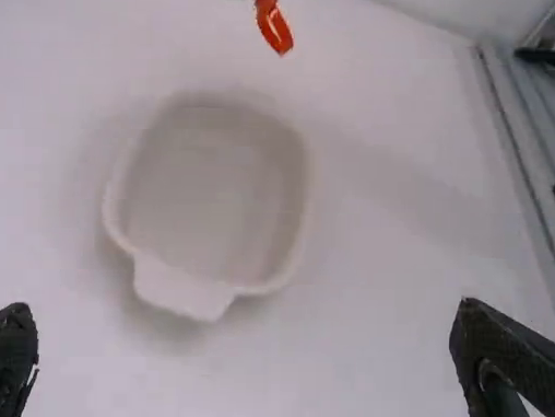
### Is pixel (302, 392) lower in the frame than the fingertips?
Yes

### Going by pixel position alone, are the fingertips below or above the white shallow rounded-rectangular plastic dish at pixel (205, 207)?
Below

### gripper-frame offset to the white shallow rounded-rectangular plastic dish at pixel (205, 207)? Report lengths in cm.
Left 3.1 centimetres / down 11.1 centimetres / forward 23.2 centimetres

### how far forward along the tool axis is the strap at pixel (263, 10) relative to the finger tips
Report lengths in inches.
5.6 inches

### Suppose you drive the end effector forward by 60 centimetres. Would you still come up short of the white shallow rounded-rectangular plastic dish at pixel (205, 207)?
No

